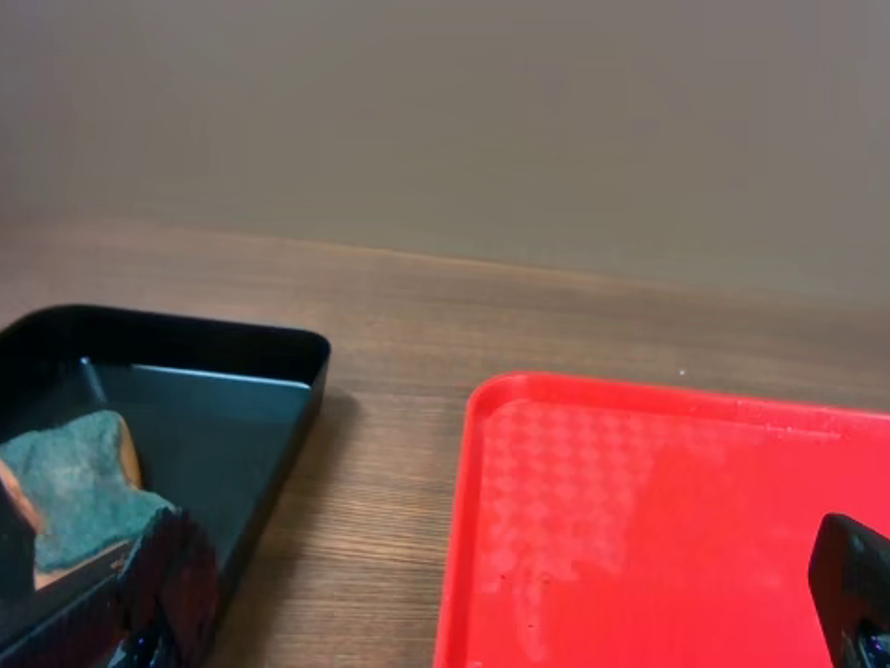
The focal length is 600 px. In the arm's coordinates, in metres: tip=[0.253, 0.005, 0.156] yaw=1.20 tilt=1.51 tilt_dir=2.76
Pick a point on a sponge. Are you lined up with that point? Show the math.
Sponge: pixel (69, 472)
Where the gripper would land, going straight down: below the image
Offset right in the image ≈ -0.180 m
Offset up in the image ≈ 0.132 m
Image right, in the arm's axes = (cos(yaw), sin(yaw)) = (cos(1.20), sin(1.20)) = (0.362, 0.932)
Image up, in the arm's axes = (-sin(yaw), cos(yaw)) = (-0.932, 0.362)
Move = offset right × image right + offset up × image up = -0.180 × (0.362, 0.932) + 0.132 × (-0.932, 0.362) = (-0.188, -0.120) m
Target = tip + move = (0.253, 0.005) + (-0.188, -0.120) = (0.065, -0.115) m
Length of the move = √((-0.188)² + (-0.120)²) = 0.223 m
Lined up (within 0.02 m)? 0.223 ≥ 0.02, so no
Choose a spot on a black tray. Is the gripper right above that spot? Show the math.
Black tray: pixel (208, 383)
Where the gripper would land, going straight down: below the image
Offset right in the image ≈ -0.175 m
Offset up in the image ≈ 0.251 m
Image right, in the arm's axes = (cos(yaw), sin(yaw)) = (cos(1.20), sin(1.20)) = (0.362, 0.932)
Image up, in the arm's axes = (-sin(yaw), cos(yaw)) = (-0.932, 0.362)
Move = offset right × image right + offset up × image up = -0.175 × (0.362, 0.932) + 0.251 × (-0.932, 0.362) = (-0.297, -0.072) m
Target = tip + move = (0.253, 0.005) + (-0.297, -0.072) = (-0.044, -0.067) m
Length of the move = √((-0.297)² + (-0.072)²) = 0.306 m
Lined up (within 0.02 m)? 0.306 ≥ 0.02, so no
